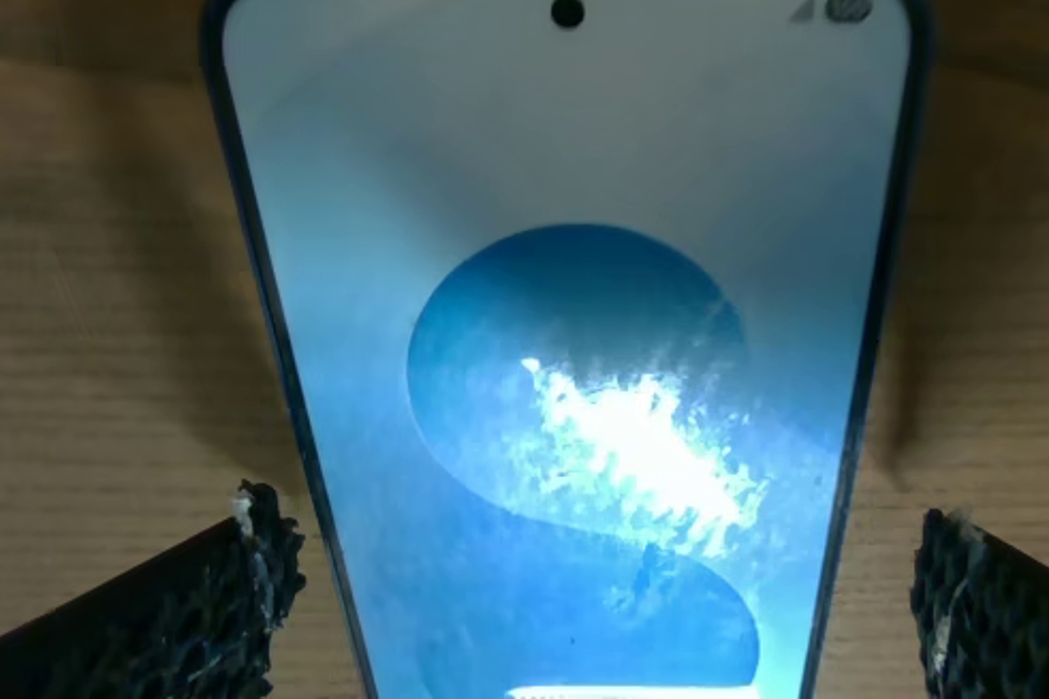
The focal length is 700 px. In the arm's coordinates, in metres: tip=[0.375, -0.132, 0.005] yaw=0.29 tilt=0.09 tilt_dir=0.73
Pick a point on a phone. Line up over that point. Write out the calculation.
Phone: at (571, 150)
Going straight down, the gripper lands at: (599, 531)
Gap right in the picture ≈ -0.004 m
Gap up in the picture ≈ 0.054 m
Picture right, in the arm's axes = (cos(yaw), sin(yaw)) = (cos(0.29), sin(0.29)) = (0.958, 0.286)
Picture up, in the arm's axes = (-sin(yaw), cos(yaw)) = (-0.286, 0.958)
Move = gap right × picture right + gap up × picture up = -0.004 × (0.958, 0.286) + 0.054 × (-0.286, 0.958) = (-0.019, 0.051) m
New position = tip + move = (0.375, -0.132) + (-0.019, 0.051) = (0.356, -0.081) m
Length of the move = √((-0.019)² + 0.051²) = 0.054 m
Lined up before moving (within 0.02 m)? 0.054 ≥ 0.02, so no
